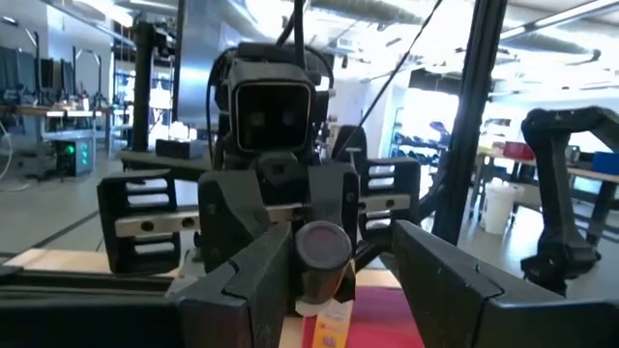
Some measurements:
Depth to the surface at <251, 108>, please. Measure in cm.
18.4 centimetres.

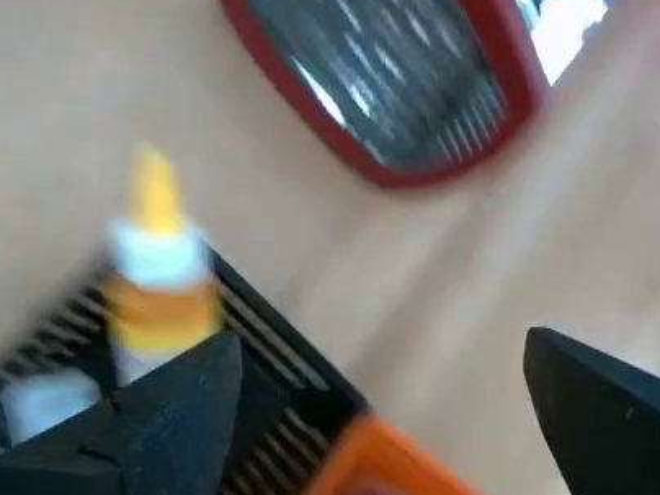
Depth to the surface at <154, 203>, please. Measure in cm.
16.0 centimetres.

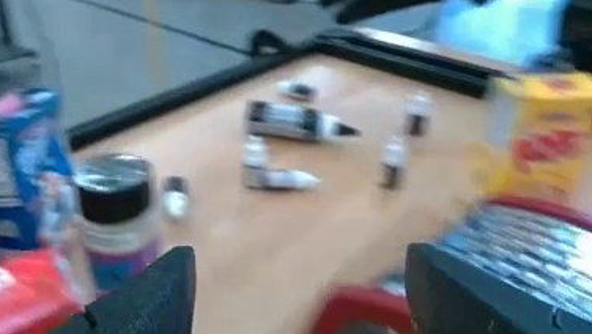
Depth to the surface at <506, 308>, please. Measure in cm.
7.7 centimetres.

